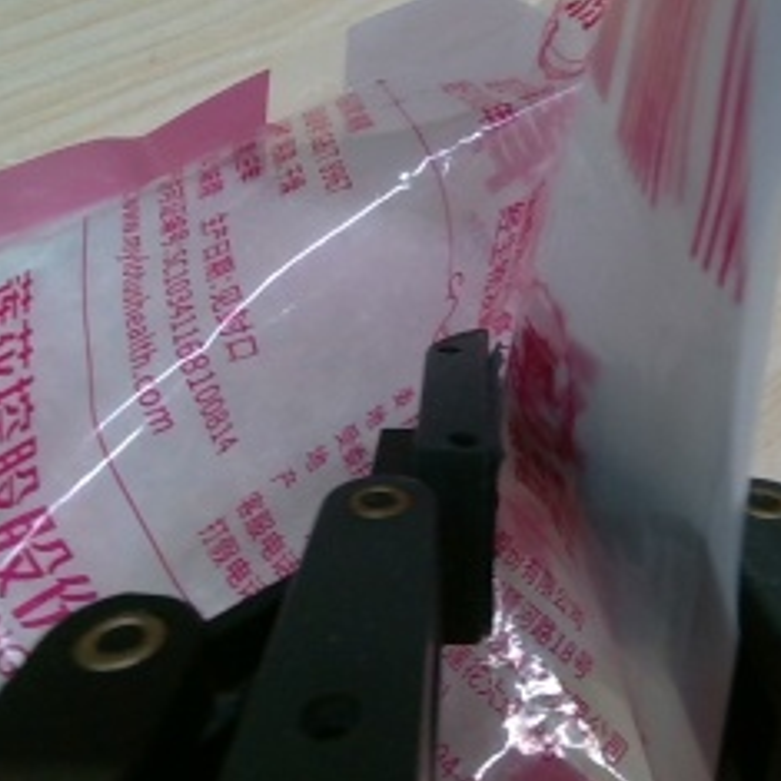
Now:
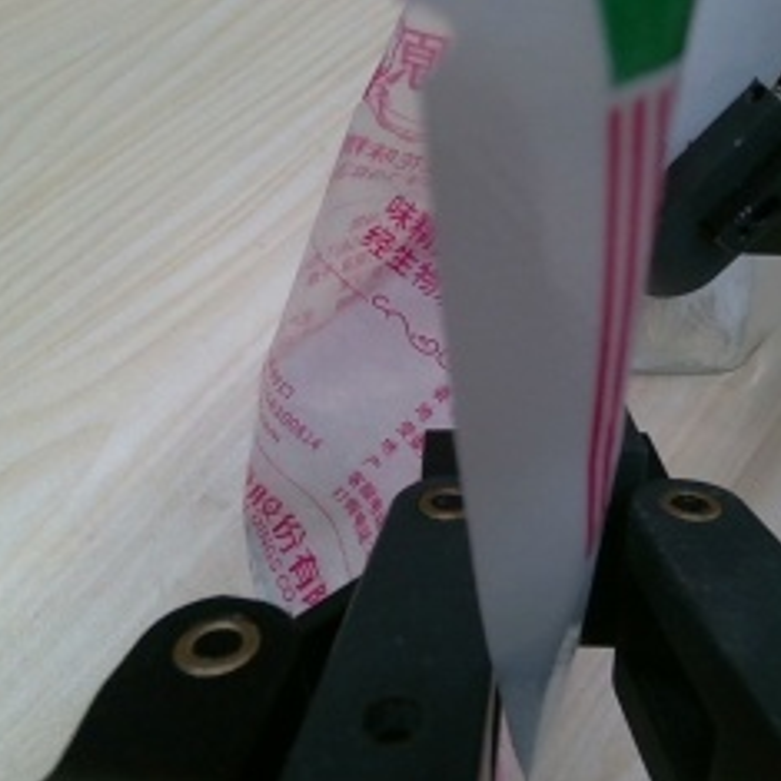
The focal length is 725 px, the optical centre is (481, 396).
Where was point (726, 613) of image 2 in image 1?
on the gripper
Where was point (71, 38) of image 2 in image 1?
out of view
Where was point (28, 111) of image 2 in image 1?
out of view
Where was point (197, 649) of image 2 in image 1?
on the gripper
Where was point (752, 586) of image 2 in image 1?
on the gripper
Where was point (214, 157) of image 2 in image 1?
out of view
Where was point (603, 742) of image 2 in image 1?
out of view
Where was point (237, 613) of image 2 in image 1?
on the gripper
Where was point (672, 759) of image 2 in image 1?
on the gripper
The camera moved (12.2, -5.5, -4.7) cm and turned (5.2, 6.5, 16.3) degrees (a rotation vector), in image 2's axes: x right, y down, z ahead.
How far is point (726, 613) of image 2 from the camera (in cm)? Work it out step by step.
Same point in image 1: it moves with the camera, so can't triangulate
Depth ≈ 6.1 cm
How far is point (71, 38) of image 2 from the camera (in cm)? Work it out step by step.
Same point in image 1: out of view, so can't triangulate
Depth ≈ 29.1 cm
